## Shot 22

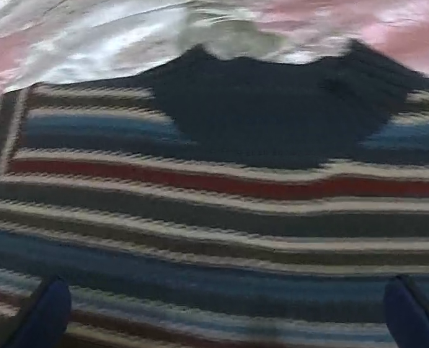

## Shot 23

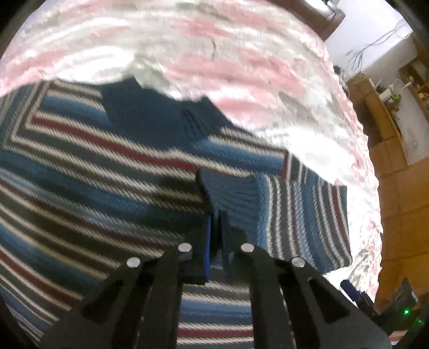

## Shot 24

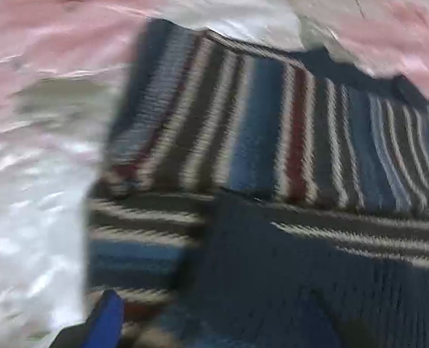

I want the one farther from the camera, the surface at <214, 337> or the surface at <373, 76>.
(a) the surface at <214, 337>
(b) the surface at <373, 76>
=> b
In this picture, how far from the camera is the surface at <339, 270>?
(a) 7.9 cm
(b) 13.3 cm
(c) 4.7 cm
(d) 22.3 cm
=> d
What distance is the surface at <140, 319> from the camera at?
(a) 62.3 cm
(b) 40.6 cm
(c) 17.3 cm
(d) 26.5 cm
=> c
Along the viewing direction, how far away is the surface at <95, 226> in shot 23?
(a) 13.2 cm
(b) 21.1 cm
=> a
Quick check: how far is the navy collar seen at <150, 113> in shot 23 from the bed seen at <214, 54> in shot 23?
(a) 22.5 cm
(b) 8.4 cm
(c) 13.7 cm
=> a
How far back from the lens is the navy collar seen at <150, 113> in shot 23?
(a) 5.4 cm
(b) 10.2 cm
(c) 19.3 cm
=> c
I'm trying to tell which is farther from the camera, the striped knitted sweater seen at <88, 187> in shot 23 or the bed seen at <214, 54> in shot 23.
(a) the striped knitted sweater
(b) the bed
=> b
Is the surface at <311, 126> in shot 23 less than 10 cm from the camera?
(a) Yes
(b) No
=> b
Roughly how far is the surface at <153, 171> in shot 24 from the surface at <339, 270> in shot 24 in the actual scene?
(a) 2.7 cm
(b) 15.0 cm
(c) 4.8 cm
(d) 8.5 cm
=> b
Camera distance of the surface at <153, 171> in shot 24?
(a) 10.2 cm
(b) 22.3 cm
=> b
